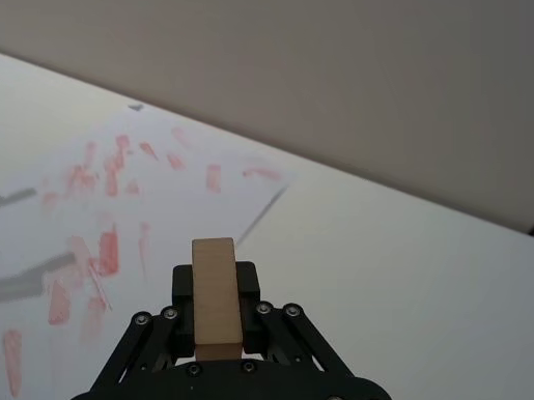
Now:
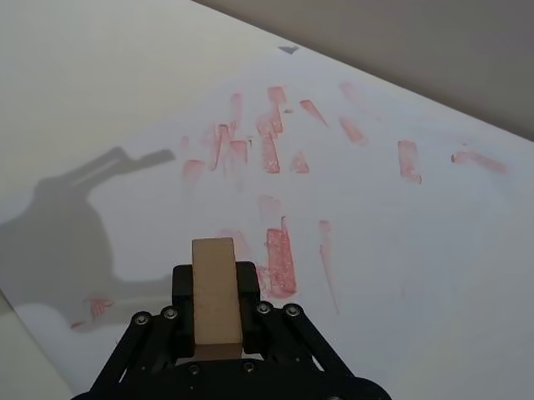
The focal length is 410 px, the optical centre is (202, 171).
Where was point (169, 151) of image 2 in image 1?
[32, 189]
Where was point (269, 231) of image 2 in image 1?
[102, 234]
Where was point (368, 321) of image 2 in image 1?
[167, 284]
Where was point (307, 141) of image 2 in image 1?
[140, 171]
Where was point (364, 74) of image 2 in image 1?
[191, 120]
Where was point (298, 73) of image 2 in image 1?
[140, 124]
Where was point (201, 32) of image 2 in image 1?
[68, 99]
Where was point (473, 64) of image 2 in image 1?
[255, 108]
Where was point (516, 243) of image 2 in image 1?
[277, 223]
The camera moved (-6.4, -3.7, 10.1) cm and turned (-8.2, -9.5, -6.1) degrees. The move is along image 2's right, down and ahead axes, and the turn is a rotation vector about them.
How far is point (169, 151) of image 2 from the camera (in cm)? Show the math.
Match in image 1: (32, 189)
Lens distortion: small
Corrected for the turn = (32, 189) rotated by (8.2, 9.5, 6.1) degrees = (108, 117)
Parallax in x = 108 - 169 = -61 px
Pixels from centre = 108 - 202 = -94 px
Depth = (focal length * move right - pixels from centre * move ahead) / parallax = (410 * (-6.4) - (-94) * 10.1) / (-61) = (-2624 - (-949.4)) / (-61) = -1674.6 / (-61) = 27.5 cm
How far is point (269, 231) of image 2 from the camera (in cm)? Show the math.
Match in image 1: (102, 234)
Lens distortion: small
Corrected for the turn = (102, 234) rotated by (8.2, 9.5, 6.1) degrees = (170, 167)
Parallax in x = 170 - 269 = -99 px
Pixels from centre = 170 - 202 = -32 px
Depth = (focal length * move right - pixels from centre * move ahead) / parallax = (410 * (-6.4) - (-32) * 10.1) / (-99) = (-2624 - (-323.2)) / (-99) = -2300.8 / (-99) = 23.2 cm
